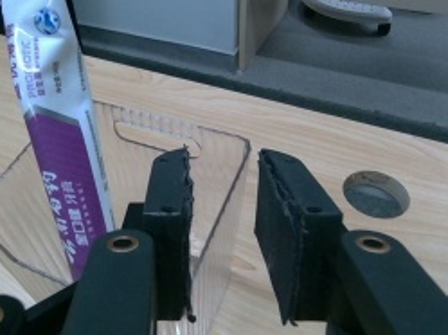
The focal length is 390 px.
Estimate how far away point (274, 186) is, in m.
0.087
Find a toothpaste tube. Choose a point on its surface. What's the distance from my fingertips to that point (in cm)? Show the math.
Where the fingertips would meet: at (221, 179), depth ≈ 11.2 cm
Toothpaste tube: at (49, 74), depth ≈ 19.2 cm
Forward = object depth − fingertip depth = 19.2 − 11.2 = 8.0 cm
Right of the fingertips ≈ -7.8 cm
Down from the fingertips ≈ -4.7 cm
Distance = √(forward² + right² + down²) = √(8.0² + (-7.8)² + (-4.7)²) = 12.1 cm
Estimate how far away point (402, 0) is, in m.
1.150
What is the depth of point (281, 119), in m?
0.383
